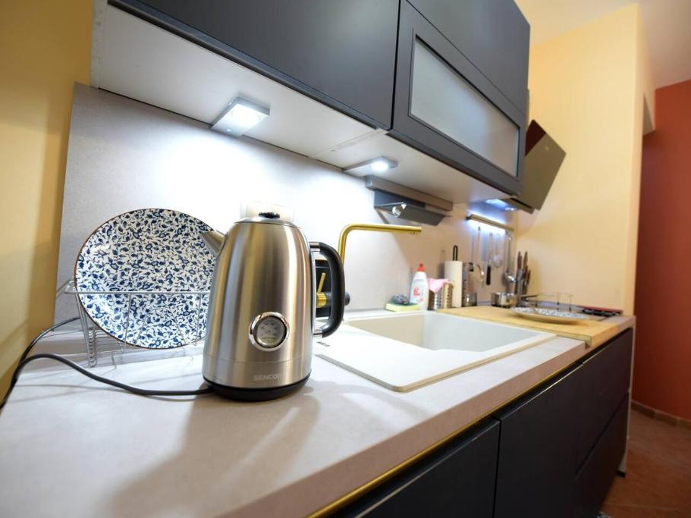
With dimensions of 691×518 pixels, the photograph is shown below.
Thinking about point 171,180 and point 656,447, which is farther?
point 656,447

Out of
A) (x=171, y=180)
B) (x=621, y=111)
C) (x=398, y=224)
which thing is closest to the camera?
(x=171, y=180)

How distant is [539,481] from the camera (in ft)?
2.13

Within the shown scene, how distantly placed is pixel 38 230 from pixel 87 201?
0.10m

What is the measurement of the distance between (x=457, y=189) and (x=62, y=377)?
4.07ft

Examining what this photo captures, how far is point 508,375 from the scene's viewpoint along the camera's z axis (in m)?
0.54

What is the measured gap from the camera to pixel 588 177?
1.85m

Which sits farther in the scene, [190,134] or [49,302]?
[190,134]

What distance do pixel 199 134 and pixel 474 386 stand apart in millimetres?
793

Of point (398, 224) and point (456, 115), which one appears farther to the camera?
point (398, 224)

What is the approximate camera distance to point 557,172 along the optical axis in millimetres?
1955

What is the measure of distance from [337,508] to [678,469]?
2454 millimetres

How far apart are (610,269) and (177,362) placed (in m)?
2.18

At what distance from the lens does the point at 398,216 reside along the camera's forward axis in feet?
3.95

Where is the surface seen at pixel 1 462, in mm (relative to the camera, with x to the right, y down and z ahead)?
(-291, 172, 247)

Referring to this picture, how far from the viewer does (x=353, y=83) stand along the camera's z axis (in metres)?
0.62

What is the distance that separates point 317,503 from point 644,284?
3.18m

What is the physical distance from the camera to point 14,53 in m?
0.55

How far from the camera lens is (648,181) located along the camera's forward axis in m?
2.41

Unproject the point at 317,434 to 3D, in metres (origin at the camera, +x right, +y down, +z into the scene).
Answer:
(-0.03, 0.19, 0.33)

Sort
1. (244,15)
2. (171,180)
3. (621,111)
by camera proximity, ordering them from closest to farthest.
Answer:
(244,15), (171,180), (621,111)

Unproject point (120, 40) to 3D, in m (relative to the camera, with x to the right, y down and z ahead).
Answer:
(-0.35, -0.33, 0.45)

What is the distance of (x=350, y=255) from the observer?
3.50 feet
